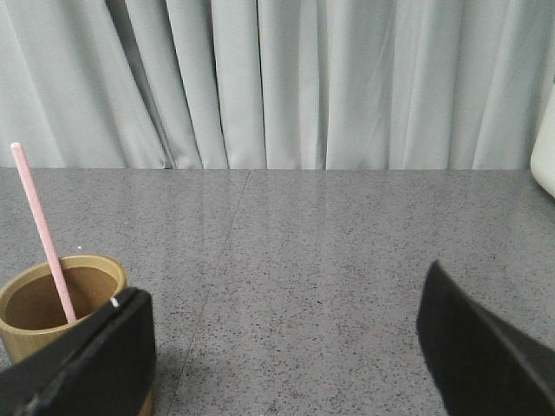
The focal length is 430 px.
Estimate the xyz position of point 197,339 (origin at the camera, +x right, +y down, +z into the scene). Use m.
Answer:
(-0.076, 0.138, 0.418)

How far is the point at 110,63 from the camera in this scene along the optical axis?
732mm

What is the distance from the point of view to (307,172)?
769 mm

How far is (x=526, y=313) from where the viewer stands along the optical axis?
0.44 meters

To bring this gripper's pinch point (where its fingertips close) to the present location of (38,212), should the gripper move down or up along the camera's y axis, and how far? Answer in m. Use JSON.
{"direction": "up", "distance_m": 0.021}

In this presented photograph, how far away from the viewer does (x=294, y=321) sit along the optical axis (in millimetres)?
437

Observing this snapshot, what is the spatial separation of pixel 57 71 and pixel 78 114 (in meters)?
0.08

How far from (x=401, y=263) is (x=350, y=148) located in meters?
0.30

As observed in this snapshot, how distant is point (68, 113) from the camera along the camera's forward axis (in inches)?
30.37

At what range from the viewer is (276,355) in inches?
15.67

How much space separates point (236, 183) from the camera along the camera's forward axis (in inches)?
28.96

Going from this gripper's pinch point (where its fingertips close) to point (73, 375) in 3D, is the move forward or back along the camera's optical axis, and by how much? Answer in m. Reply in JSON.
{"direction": "back", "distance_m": 0.040}

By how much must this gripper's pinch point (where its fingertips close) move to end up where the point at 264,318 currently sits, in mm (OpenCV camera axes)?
(-13, 93, 325)

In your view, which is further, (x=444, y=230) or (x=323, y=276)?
(x=444, y=230)

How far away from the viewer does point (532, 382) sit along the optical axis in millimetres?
68

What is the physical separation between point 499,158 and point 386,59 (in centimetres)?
26.4

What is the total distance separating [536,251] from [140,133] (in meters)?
0.65

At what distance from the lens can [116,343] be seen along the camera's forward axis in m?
0.09

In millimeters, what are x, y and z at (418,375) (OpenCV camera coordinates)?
(125, 155, 375)

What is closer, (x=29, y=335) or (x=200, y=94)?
(x=29, y=335)

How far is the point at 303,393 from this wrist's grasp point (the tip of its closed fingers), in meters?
0.28

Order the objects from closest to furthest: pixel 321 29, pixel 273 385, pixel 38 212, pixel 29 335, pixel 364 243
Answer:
1. pixel 29 335
2. pixel 38 212
3. pixel 273 385
4. pixel 364 243
5. pixel 321 29

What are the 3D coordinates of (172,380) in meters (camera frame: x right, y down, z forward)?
(-0.090, 0.160, 0.377)

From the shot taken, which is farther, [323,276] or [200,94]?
[200,94]

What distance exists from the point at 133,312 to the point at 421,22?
0.67m

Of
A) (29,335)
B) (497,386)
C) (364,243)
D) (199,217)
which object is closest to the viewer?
(497,386)

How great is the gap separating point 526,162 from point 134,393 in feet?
2.65
